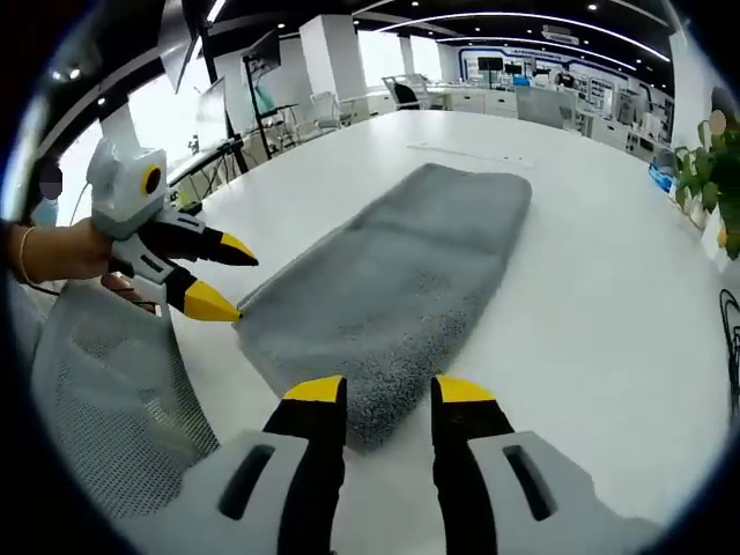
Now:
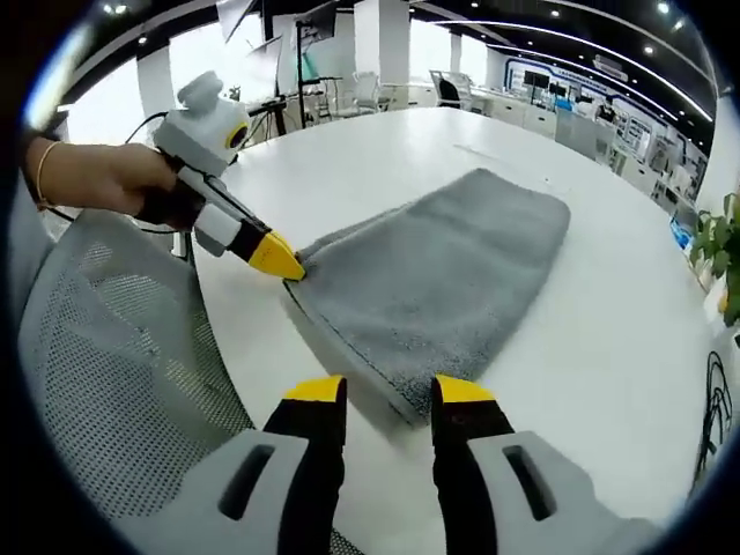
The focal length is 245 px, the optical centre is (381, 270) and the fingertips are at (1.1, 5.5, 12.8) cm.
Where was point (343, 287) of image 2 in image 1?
[283, 320]
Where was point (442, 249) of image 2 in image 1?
[384, 257]
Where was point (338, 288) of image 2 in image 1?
[278, 322]
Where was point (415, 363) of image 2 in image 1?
[365, 380]
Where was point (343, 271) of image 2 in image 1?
[285, 303]
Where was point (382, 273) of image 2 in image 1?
[321, 298]
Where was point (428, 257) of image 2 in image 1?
[368, 270]
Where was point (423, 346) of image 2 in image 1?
[373, 362]
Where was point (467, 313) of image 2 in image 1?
[419, 318]
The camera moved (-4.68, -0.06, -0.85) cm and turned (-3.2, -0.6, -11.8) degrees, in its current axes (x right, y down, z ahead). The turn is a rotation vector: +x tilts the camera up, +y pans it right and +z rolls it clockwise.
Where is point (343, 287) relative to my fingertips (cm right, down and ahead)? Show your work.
Match in image 1: (283, 320)
Lens distortion: too large to triangulate
Estimated depth ≈ 18.8 cm
Right of the camera = (x - centre x) · depth / focal length = (343 - 381) · 18.8 / 245 = -2.9 cm
Down from the camera = (y - centre y) · depth / focal length = (287 - 270) · 18.8 / 245 = 1.3 cm
From the fingertips = (right, down, depth) - fingertips = (-2.9, 1.3, 18.8) - (1.1, 5.5, 12.8) = (-4.0, -4.2, 6.0) cm
Would the fingertips close on that exact spot? no
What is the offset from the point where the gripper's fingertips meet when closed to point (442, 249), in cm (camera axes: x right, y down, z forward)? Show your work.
Match in image 1: (384, 257)
Lens distortion: small
With the camera's turn undone = (384, 257) rotated by (3.2, 0.6, 11.8) degrees = (391, 244)
Disparity in x = 391 - 442 = -51 px
Pixels from centre = 391 - 381 = 10 px
Depth = (focal length · move right - pixels from centre · move ahead) / disparity = (245 · (-4.68) - 10 · (-0.85)) / (-51) = (-1146.6 - (-8.5)) / (-51) = -1138.1 / (-51) = 22.3 cm
Right of the camera = (x - centre x) · depth / focal length = (442 - 381) · 22.3 / 245 = 5.6 cm
Down from the camera = (y - centre y) · depth / focal length = (249 - 270) · 22.3 / 245 = -1.9 cm
From the fingertips = (right, down, depth) - fingertips = (5.6, -1.9, 22.3) - (1.1, 5.5, 12.8) = (4.5, -7.4, 9.5) cm
Would the fingertips close on that exact spot? no
